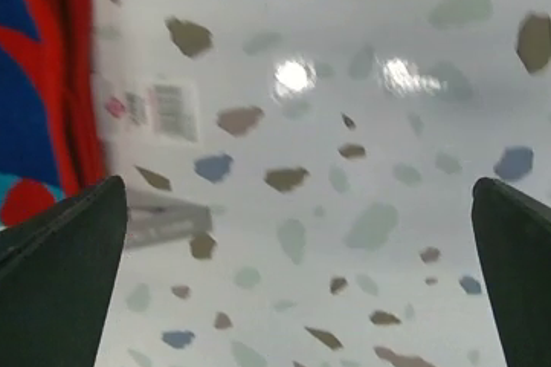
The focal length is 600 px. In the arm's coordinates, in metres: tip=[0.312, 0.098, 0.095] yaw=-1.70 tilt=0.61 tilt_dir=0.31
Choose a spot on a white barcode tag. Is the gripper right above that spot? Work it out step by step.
White barcode tag: pixel (161, 107)
Spot straight below the gripper: (365, 98)
Gap right in the picture ≈ -0.086 m
Gap up in the picture ≈ -0.012 m
Picture right, in the arm's axes = (cos(yaw), sin(yaw)) = (cos(-1.70), sin(-1.70)) = (-0.129, -0.992)
Picture up, in the arm's axes = (-sin(yaw), cos(yaw)) = (0.992, -0.129)
Move = gap right × picture right + gap up × picture up = -0.086 × (-0.129, -0.992) + (-0.012) × (0.992, -0.129) = (-0.001, 0.087) m
Goal = tip + move = (0.312, 0.098) + (-0.001, 0.087) = (0.311, 0.185) m
Distance to move = √((-0.001)² + 0.087²) = 0.087 m
Lined up (within 0.02 m)? 0.087 ≥ 0.02, so no
